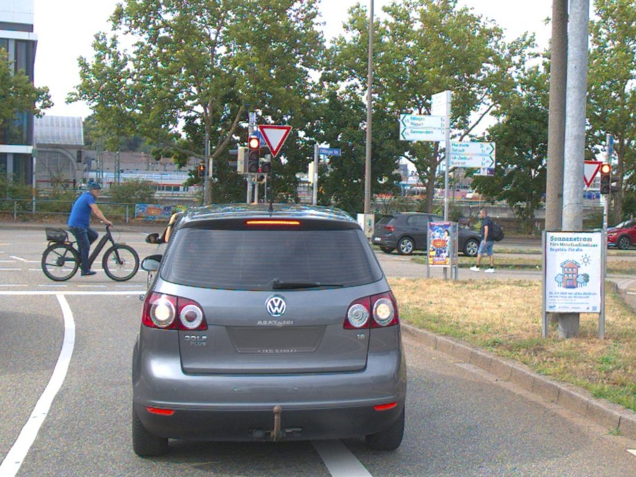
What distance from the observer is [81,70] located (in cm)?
4314

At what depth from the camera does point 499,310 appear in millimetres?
12999

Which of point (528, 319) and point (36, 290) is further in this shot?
point (36, 290)

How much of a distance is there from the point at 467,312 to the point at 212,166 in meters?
31.5

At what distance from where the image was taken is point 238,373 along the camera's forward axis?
533 centimetres

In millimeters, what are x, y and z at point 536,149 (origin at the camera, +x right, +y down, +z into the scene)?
(12090, -4677, 50514)

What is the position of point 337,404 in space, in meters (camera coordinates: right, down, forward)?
(0.11, 0.91, 5.32)

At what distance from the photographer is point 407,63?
159 ft

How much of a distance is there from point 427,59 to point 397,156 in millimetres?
4695

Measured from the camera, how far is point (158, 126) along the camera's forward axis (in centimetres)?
4279

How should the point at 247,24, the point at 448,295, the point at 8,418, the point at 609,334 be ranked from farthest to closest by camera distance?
the point at 247,24
the point at 448,295
the point at 609,334
the point at 8,418

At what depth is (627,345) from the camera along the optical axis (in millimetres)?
9431

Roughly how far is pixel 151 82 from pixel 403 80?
11987 mm

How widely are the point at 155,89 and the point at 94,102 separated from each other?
9.37ft

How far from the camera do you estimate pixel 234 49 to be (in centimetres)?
4614

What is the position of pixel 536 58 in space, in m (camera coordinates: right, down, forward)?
(12.31, -9.64, 51.24)

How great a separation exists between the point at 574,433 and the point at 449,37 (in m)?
40.3

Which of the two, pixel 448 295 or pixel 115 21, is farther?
pixel 115 21

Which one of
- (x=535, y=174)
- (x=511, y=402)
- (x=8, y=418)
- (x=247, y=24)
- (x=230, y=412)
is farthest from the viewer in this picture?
(x=535, y=174)

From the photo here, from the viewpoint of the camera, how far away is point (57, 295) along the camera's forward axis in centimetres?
1564

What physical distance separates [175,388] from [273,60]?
3762 centimetres

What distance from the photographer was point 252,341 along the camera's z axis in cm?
540

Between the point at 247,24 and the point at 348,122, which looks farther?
the point at 348,122
